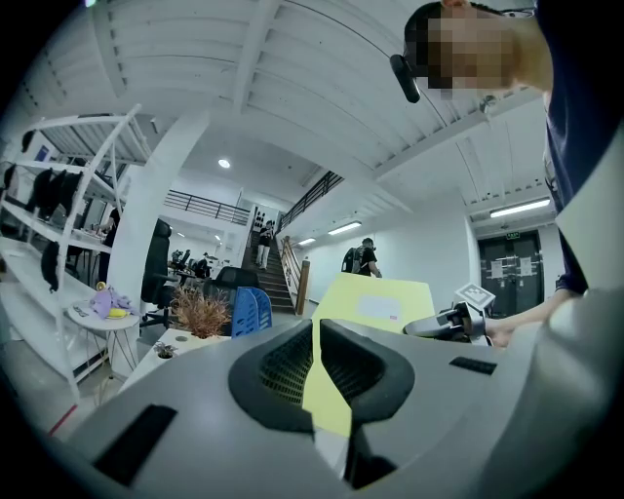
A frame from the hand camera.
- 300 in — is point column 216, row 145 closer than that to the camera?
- Yes.
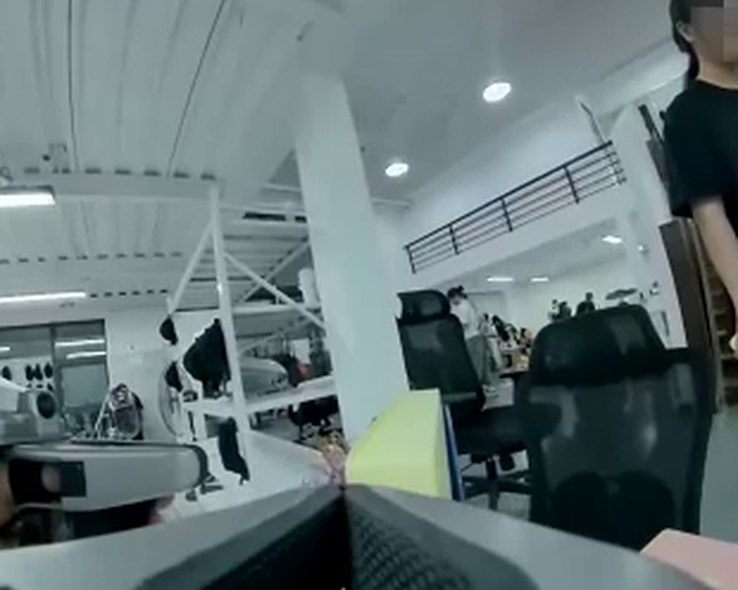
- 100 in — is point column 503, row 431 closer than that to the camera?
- Yes.
